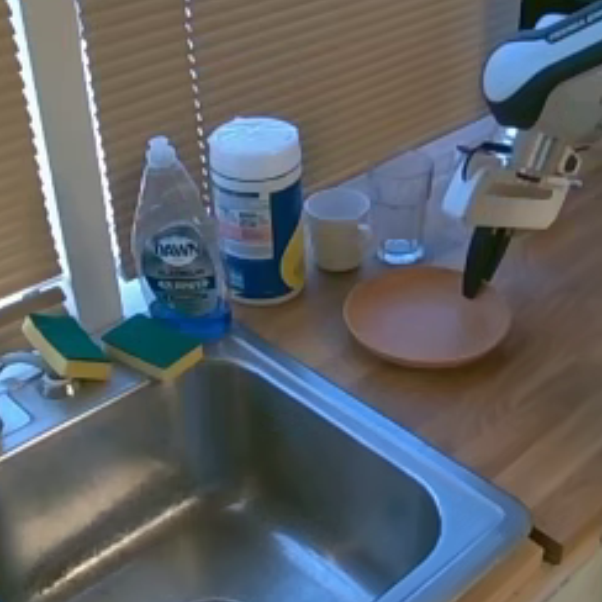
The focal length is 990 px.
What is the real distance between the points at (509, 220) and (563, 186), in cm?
9.6
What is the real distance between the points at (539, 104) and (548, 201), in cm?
25.3
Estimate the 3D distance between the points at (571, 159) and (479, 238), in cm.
14.5
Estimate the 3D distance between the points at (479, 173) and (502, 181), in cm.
4.9
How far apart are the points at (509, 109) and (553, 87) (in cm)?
5.3
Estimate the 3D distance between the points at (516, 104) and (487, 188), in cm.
15.0
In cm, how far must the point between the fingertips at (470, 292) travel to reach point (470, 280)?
2.1
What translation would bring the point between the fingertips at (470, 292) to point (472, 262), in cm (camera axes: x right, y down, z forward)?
0.0, -3.7, -2.0
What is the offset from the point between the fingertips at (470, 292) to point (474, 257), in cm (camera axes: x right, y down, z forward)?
0.3, -4.3, -2.4
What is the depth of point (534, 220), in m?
1.216
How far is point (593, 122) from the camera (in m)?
1.029
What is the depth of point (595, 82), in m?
1.016
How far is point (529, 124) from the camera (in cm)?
101.6
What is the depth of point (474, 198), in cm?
111.2
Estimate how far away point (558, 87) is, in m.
0.975
